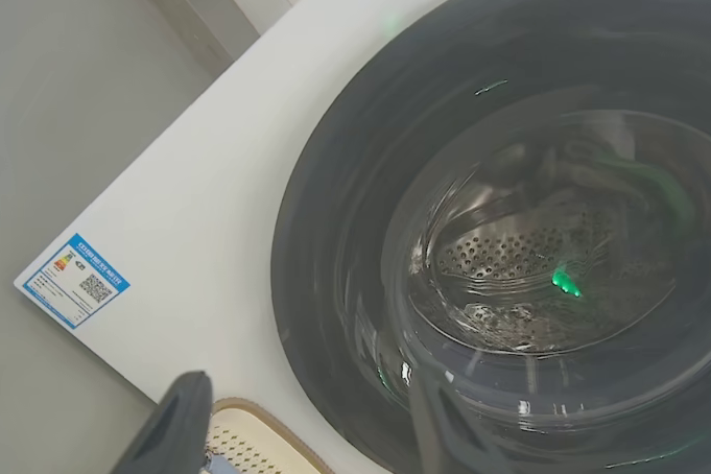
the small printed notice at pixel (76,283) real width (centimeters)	7
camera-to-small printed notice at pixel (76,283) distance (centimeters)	51
